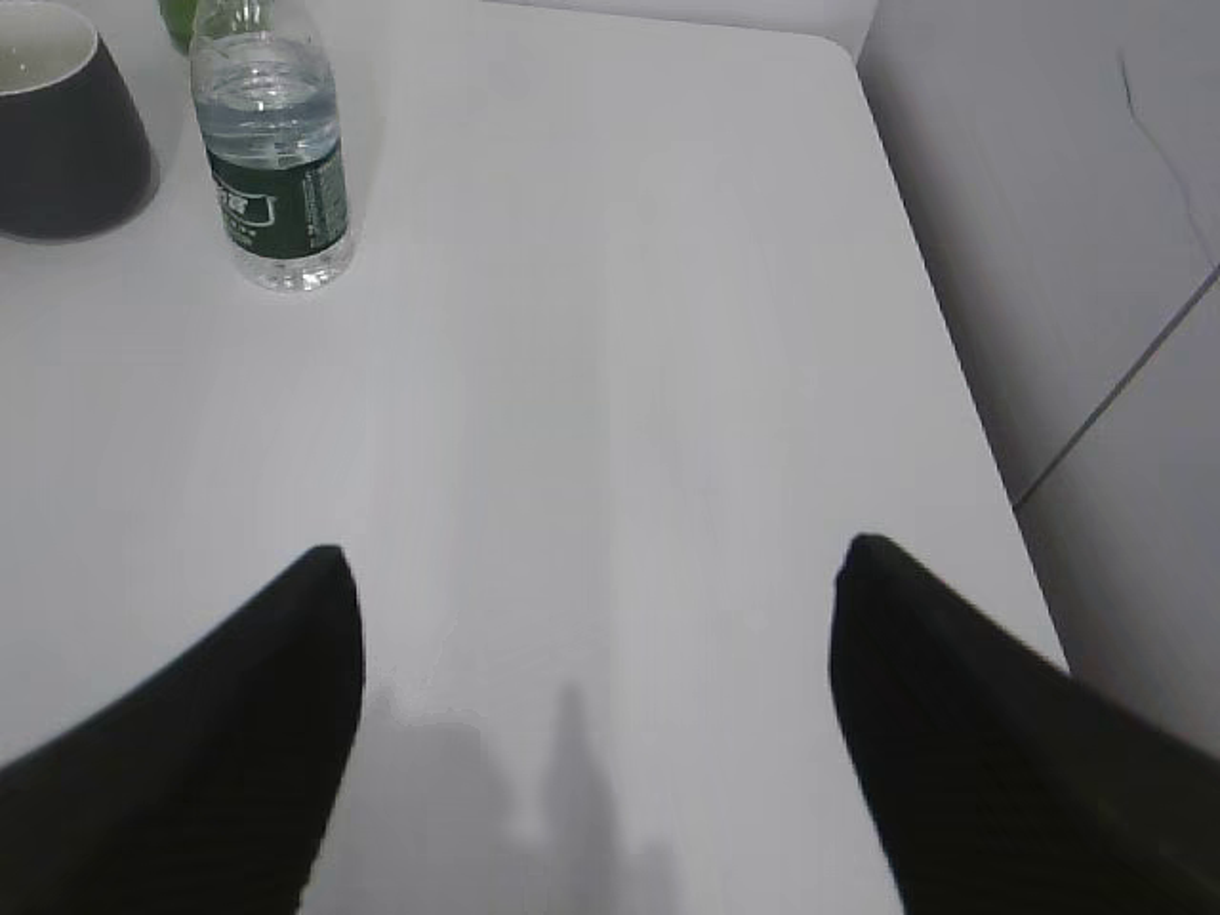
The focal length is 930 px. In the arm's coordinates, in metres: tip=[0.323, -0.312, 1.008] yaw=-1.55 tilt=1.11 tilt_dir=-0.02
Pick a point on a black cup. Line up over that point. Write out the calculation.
Black cup: at (73, 142)
Where the gripper would land: below the image
Error right in the image: about -0.214 m
Error up in the image: about 0.308 m
Image right, in the arm's axes = (cos(yaw), sin(yaw)) = (cos(-1.55), sin(-1.55)) = (0.021, -1.000)
Image up, in the arm's axes = (-sin(yaw), cos(yaw)) = (1.000, 0.021)
Move = error right * image right + error up * image up = -0.214 * (0.021, -1.000) + 0.308 * (1.000, 0.021) = (0.304, 0.220) m
Target = tip + move = (0.323, -0.312) + (0.304, 0.220) = (0.627, -0.092) m
Length of the move = sqrt(0.304^2 + 0.220^2) = 0.375 m
Lined up to begin with (within 0.02 m)? 0.375 >= 0.02, so no
